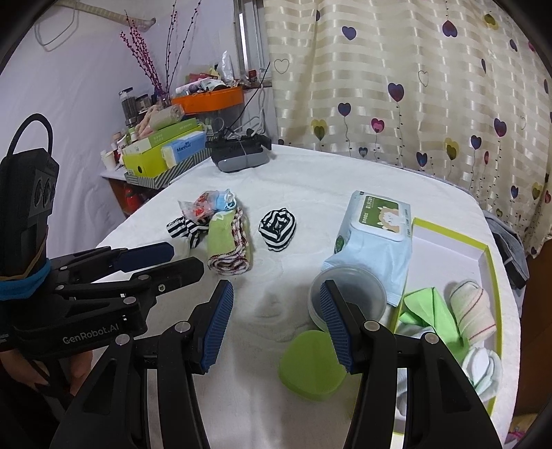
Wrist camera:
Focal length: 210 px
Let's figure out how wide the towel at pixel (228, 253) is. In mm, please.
About 53 mm.

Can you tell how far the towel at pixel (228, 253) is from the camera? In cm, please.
About 24.5 cm.

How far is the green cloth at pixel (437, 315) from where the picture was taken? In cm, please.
About 16.9 cm.

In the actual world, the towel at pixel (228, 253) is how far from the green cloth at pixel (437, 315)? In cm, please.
About 25.5 cm.

